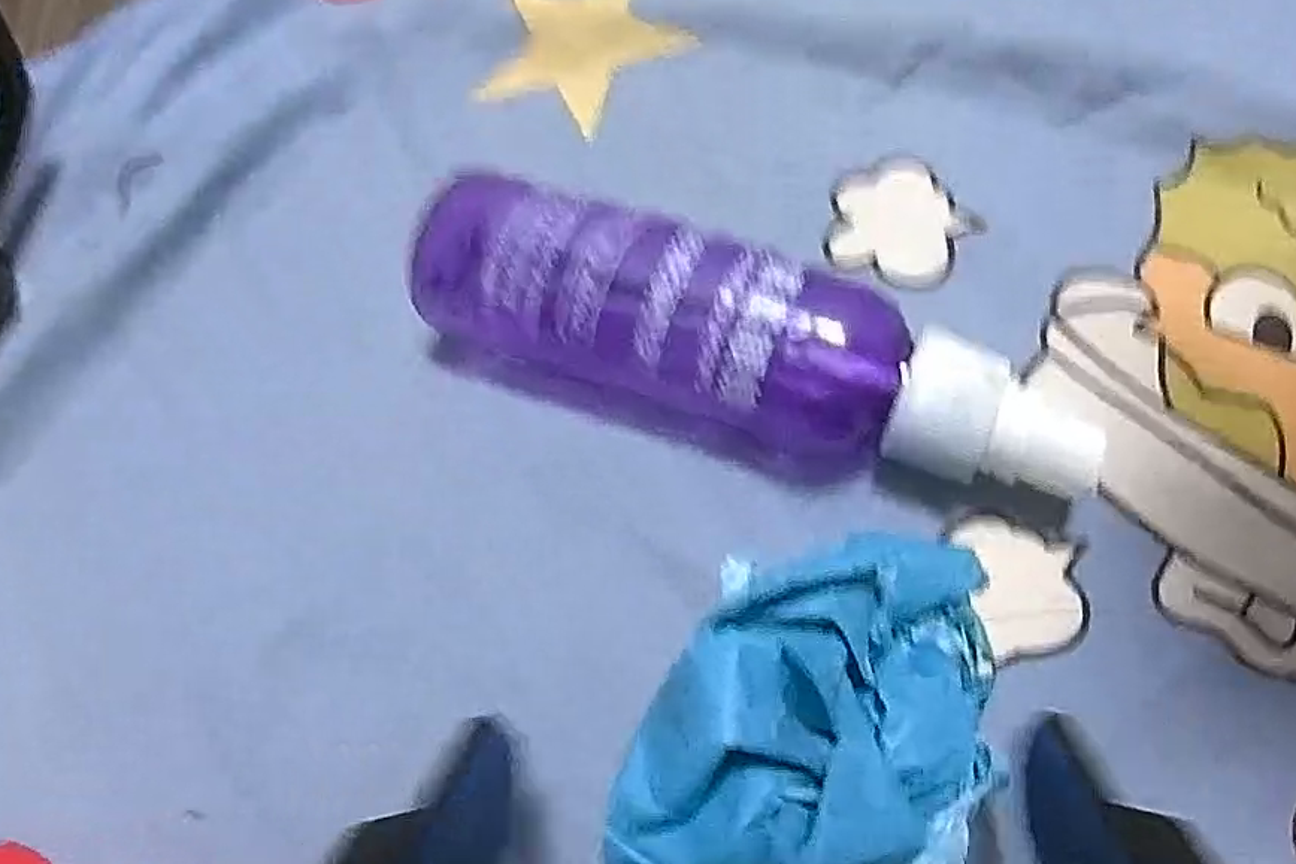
Grasp planning: width of the purple bottle? (Unit: metres) No need to be exact. 0.03 m
Which is the closer of the two, the crumpled blue wrapper or the cartoon-printed cloth? The crumpled blue wrapper
How much distance separates the camera from the purple bottle? (Unit: metres) No need to be exact. 0.15 m
